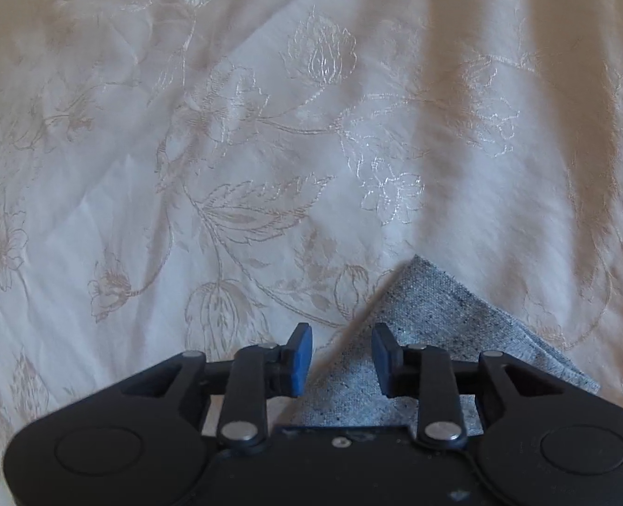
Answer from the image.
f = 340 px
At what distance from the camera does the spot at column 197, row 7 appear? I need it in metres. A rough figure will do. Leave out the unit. 0.23
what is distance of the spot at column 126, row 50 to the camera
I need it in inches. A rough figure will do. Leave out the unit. 9
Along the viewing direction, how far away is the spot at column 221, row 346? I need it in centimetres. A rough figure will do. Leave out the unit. 18
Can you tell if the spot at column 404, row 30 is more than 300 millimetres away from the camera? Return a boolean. False
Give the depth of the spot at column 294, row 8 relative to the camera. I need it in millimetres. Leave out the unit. 208
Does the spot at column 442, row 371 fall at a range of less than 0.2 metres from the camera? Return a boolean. True
